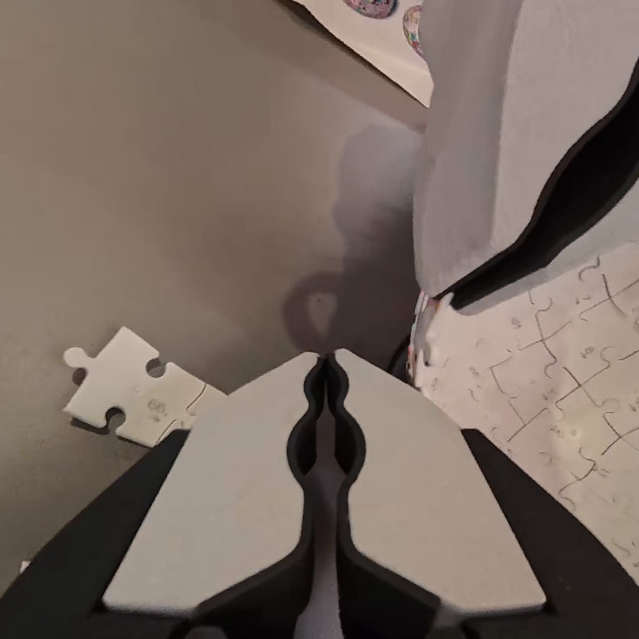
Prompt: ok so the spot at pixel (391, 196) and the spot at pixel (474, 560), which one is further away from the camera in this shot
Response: the spot at pixel (391, 196)

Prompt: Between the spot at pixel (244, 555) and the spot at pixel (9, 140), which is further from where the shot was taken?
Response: the spot at pixel (9, 140)

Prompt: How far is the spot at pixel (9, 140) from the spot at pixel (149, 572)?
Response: ~5.5 in

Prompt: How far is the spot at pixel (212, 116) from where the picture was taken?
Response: ~7.3 in

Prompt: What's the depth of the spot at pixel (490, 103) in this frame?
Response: ~2.8 in

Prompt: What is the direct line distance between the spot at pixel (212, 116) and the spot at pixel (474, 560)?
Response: ~6.8 in

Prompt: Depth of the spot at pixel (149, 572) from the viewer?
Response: ~2.5 in

